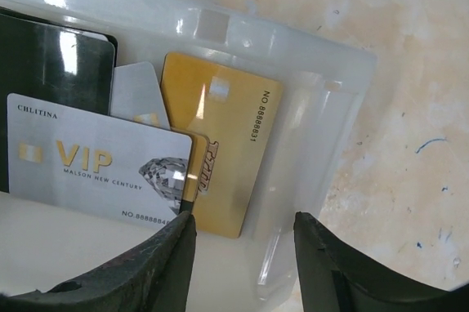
What's the depth of the white VIP card seen at 100,165 in this frame?
170 millimetres
How long is the white VIP card seen at 100,165 physically?
84 millimetres
Now find how far the white VIP card seen at 100,165 is from the black card seen at 51,61.
50 millimetres
